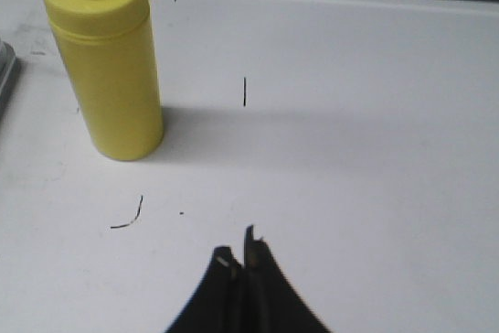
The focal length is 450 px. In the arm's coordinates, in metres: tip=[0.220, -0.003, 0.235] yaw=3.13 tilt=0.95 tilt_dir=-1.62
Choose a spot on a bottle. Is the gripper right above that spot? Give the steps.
Bottle: at (109, 65)
Going straight down, the gripper lands: below the image
Error right in the image ≈ -0.079 m
Error up in the image ≈ 0.175 m
Image right, in the arm's axes = (cos(yaw), sin(yaw)) = (cos(3.13), sin(3.13)) = (-1.000, 0.012)
Image up, in the arm's axes = (-sin(yaw), cos(yaw)) = (-0.012, -1.000)
Move = error right × image right + error up × image up = -0.079 × (-1.000, 0.012) + 0.175 × (-0.012, -1.000) = (0.077, -0.176) m
Target = tip + move = (0.220, -0.003) + (0.077, -0.176) = (0.297, -0.179) m
Distance to move = √(0.077² + (-0.176)²) = 0.192 m
Lined up (within 0.02 m)? 0.192 ≥ 0.02, so no
